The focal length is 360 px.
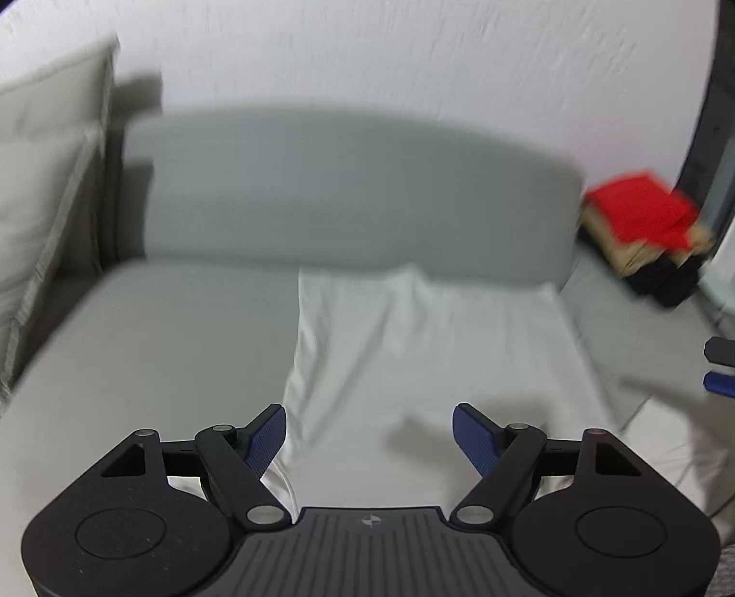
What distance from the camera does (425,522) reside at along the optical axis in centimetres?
4.8

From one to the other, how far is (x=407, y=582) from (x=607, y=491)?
0.136ft

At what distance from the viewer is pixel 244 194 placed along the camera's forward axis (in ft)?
1.64

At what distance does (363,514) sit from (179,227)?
572 mm

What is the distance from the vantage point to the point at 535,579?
0.03 metres

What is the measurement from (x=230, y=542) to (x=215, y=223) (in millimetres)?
542

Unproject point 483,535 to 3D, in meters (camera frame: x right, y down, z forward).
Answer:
(0.018, 0.036, 0.044)

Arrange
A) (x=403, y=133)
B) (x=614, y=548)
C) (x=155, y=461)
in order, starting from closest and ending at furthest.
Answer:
(x=614, y=548), (x=155, y=461), (x=403, y=133)

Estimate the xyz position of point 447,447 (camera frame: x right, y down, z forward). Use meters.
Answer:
(0.066, 0.122, 0.271)

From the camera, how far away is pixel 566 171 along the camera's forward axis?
0.50 meters

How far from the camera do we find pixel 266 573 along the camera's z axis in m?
0.04

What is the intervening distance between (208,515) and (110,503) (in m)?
0.02

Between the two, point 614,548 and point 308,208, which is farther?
point 308,208

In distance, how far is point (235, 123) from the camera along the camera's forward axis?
1.505 ft

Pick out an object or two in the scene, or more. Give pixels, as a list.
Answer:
- grey sofa (144, 351)
- white garment (417, 351)

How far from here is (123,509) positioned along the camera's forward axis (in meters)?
0.04

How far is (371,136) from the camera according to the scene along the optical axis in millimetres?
471

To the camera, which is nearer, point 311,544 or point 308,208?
point 311,544
